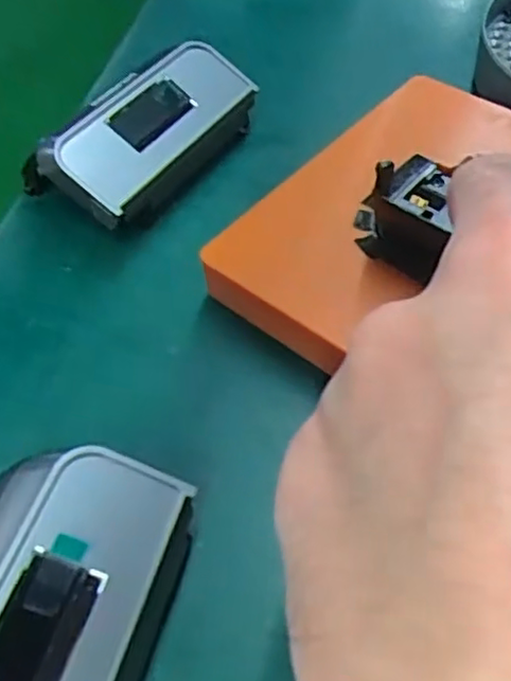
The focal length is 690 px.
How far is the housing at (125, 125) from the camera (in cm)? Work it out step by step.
Edge pixels: (31, 195), (214, 47)
Physical span: about 7.7 cm
Span in the image = sqrt((214 - 31)^2 + (195 - 47)^2) = 235 px
Distance from the camera = focal length * physical span / span in the image = 690 * 7.7 / 235 = 22.6 cm
